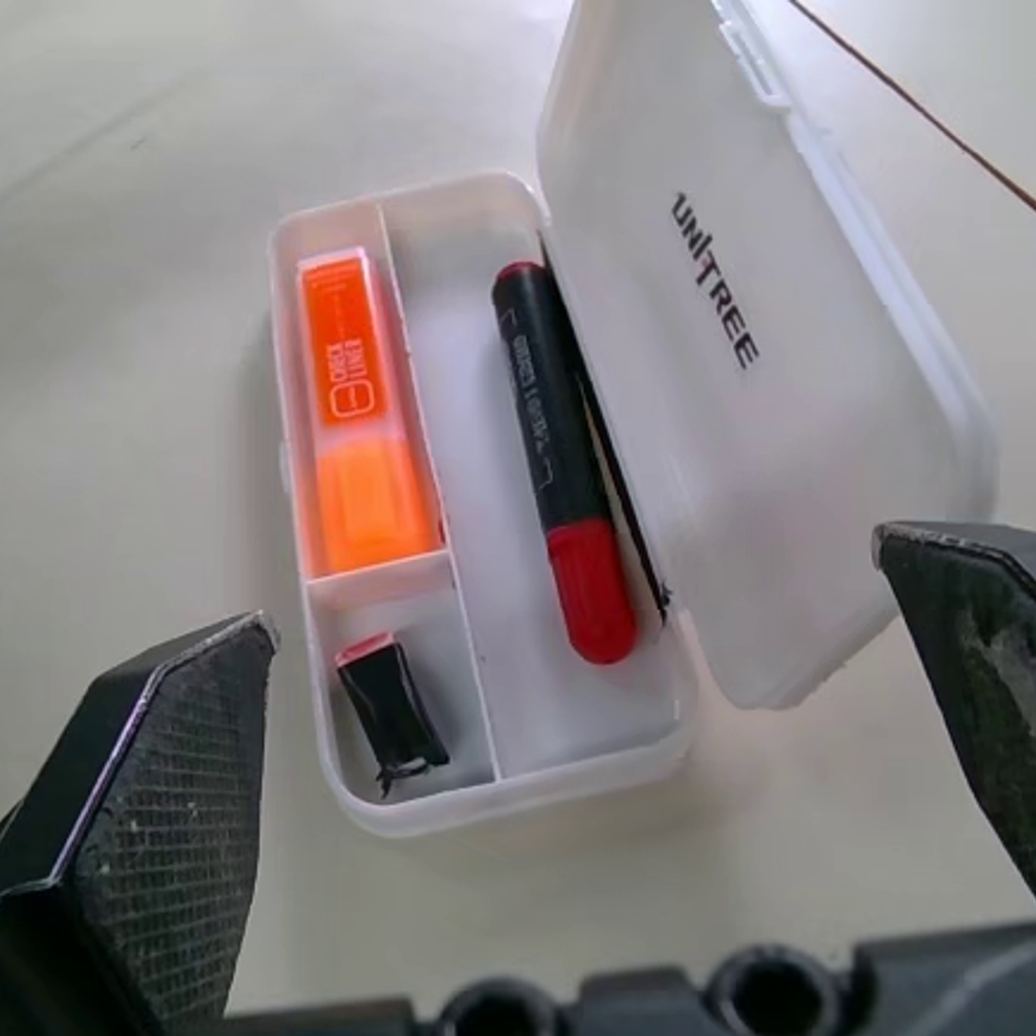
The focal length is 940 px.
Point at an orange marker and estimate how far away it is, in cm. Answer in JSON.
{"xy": [372, 506], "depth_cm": 23.6}
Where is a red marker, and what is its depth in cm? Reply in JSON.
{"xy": [532, 320], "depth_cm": 26.1}
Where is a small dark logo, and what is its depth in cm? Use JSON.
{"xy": [701, 244], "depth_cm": 21.5}
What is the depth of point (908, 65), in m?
0.346
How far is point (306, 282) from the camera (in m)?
0.279
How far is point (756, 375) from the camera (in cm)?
19.8
